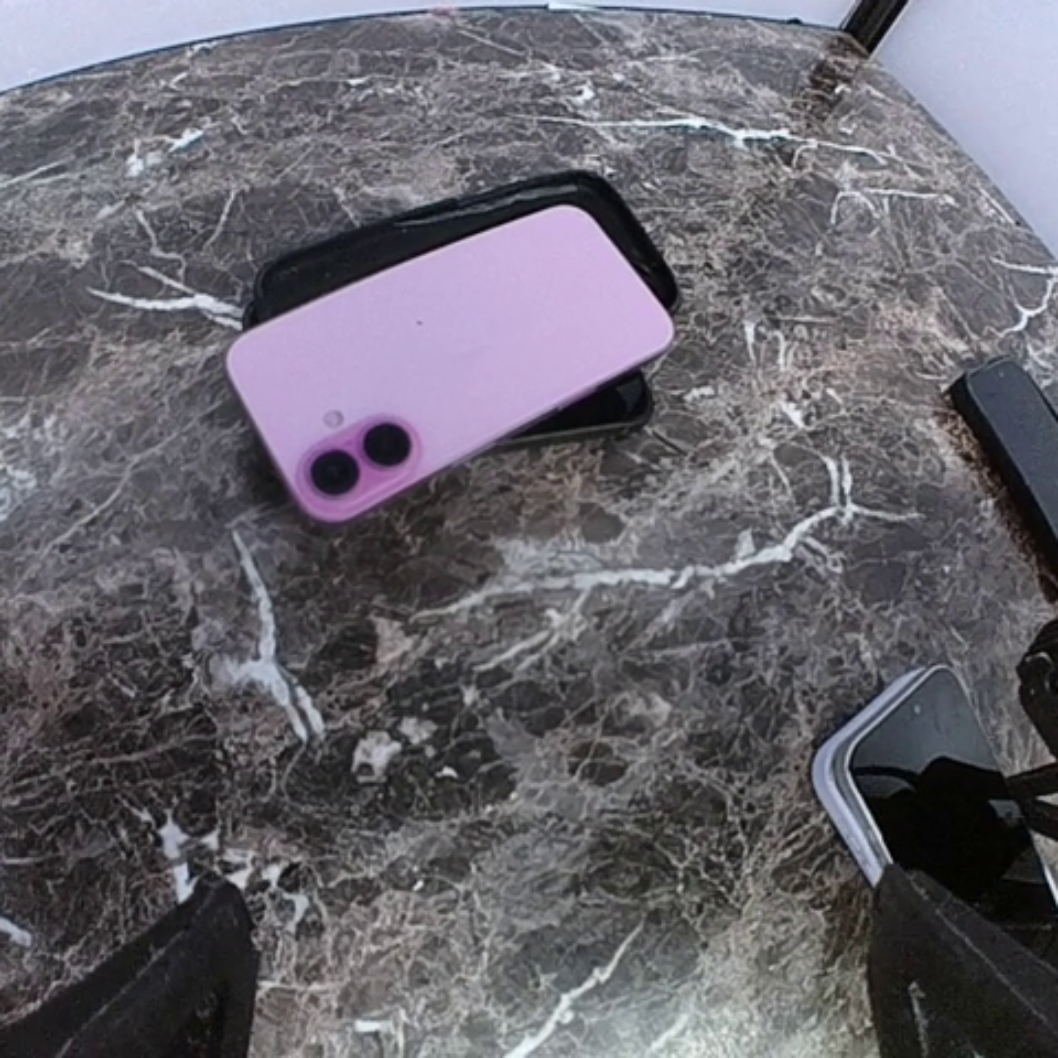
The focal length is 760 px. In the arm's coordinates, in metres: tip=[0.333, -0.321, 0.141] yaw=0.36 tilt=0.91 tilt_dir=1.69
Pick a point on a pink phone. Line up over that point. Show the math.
Pink phone: pixel (448, 353)
Going straight down, the gripper lands at: (435, 902)
Gap right in the image ≈ -0.010 m
Gap up in the image ≈ 0.162 m
Image right, in the arm's axes = (cos(yaw), sin(yaw)) = (cos(0.36), sin(0.36)) = (0.936, 0.352)
Image up, in the arm's axes = (-sin(yaw), cos(yaw)) = (-0.352, 0.936)
Move = gap right × image right + gap up × image up = -0.010 × (0.936, 0.352) + 0.162 × (-0.352, 0.936) = (-0.066, 0.148) m
Goal = tip + move = (0.333, -0.321) + (-0.066, 0.148) = (0.267, -0.173) m
Length of the move = √((-0.066)² + 0.148²) = 0.162 m
Lined up to begin with (within 0.02 m)? 0.162 ≥ 0.02, so no
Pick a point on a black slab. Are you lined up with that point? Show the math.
Black slab: pixel (1045, 481)
Going straight down, the gripper lands at: (435, 902)
Gap right in the image ≈ 0.307 m
Gap up in the image ≈ 0.180 m
Image right, in the arm's axes = (cos(yaw), sin(yaw)) = (cos(0.36), sin(0.36)) = (0.936, 0.352)
Image up, in the arm's axes = (-sin(yaw), cos(yaw)) = (-0.352, 0.936)
Move = gap right × image right + gap up × image up = 0.307 × (0.936, 0.352) + 0.180 × (-0.352, 0.936) = (0.224, 0.277) m
Goal = tip + move = (0.333, -0.321) + (0.224, 0.277) = (0.557, -0.044) m
Length of the move = √(0.224² + 0.277²) = 0.356 m
Lined up (within 0.02 m)? 0.356 ≥ 0.02, so no
